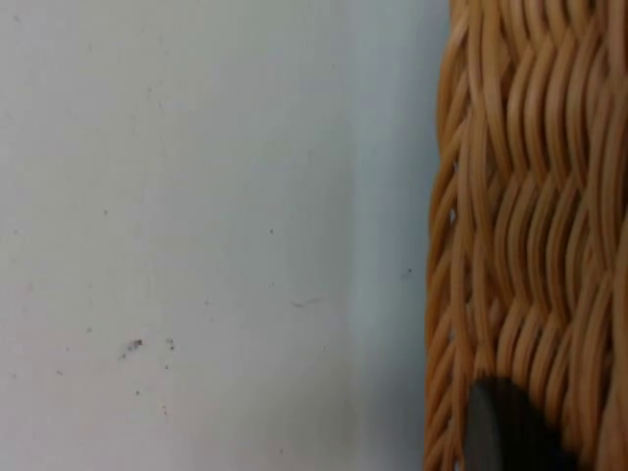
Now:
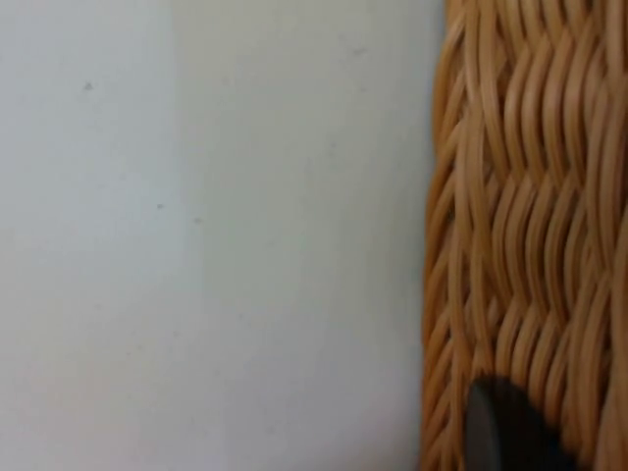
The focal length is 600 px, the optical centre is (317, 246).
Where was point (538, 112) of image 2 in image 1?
moved
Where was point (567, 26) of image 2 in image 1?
moved
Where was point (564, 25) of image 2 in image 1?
moved
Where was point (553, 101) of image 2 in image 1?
moved
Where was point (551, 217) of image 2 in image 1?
moved
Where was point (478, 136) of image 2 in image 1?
moved
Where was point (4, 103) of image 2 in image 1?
out of view
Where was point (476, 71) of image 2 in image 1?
moved
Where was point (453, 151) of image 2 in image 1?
moved
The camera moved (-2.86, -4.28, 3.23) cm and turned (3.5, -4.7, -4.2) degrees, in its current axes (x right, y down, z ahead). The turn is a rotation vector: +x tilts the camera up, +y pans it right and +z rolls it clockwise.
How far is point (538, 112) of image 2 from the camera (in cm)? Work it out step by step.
Match in image 1: it moved, so can't triangulate
Depth ≈ 10.7 cm
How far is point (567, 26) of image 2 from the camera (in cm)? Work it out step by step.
Match in image 1: it moved, so can't triangulate
Depth ≈ 10.3 cm
